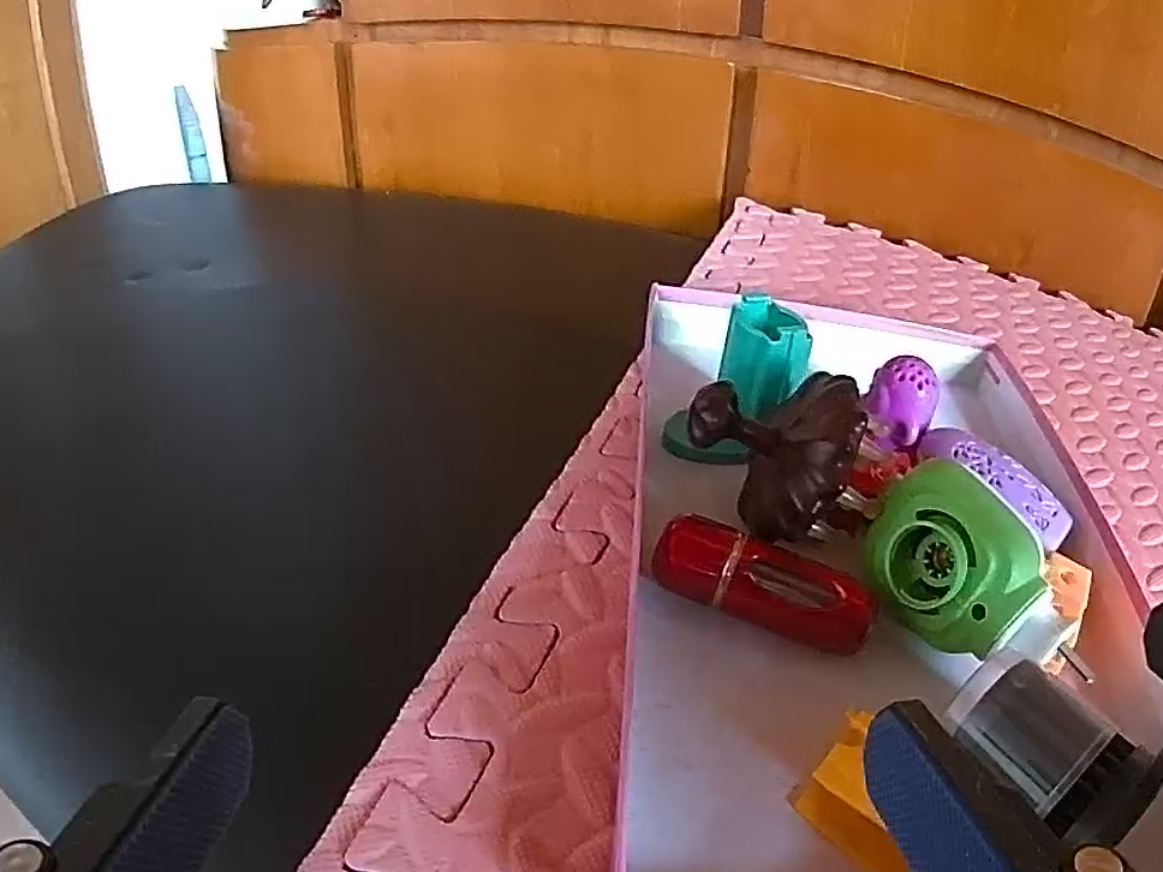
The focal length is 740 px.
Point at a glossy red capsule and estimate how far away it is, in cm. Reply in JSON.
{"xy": [761, 585], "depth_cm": 21.3}
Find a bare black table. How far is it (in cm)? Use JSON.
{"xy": [202, 429], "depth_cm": 35.3}
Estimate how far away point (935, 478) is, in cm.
20.9
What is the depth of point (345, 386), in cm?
37.6
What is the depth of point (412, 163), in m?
0.657
